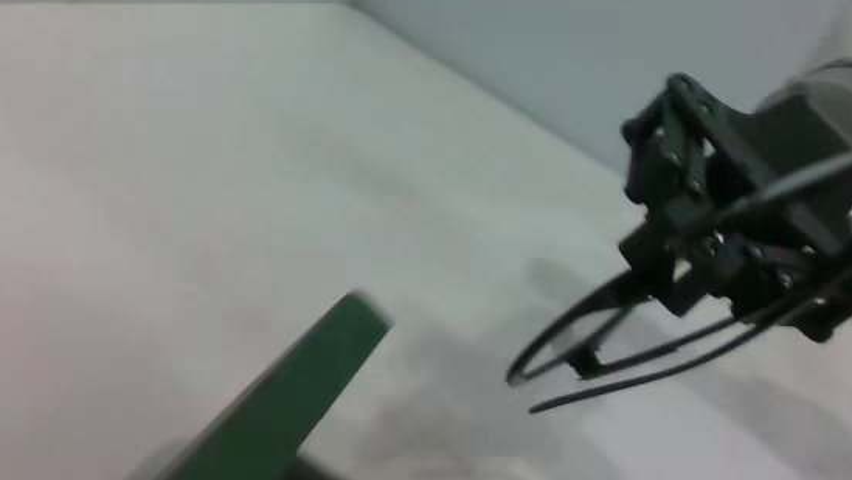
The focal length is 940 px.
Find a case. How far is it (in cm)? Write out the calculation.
Location: (289, 406)
Opposite edges: (240, 393), (297, 451)
Size in the image = sqrt((297 - 240)**2 + (451 - 393)**2) = 81 px
Actual size ~ 1.8 cm
Depth = focal length * actual size / size in the image = 940 * 1.8 / 81 = 20.9 cm
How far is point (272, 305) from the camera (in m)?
0.407
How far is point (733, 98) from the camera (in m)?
0.828
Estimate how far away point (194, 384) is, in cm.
33.8
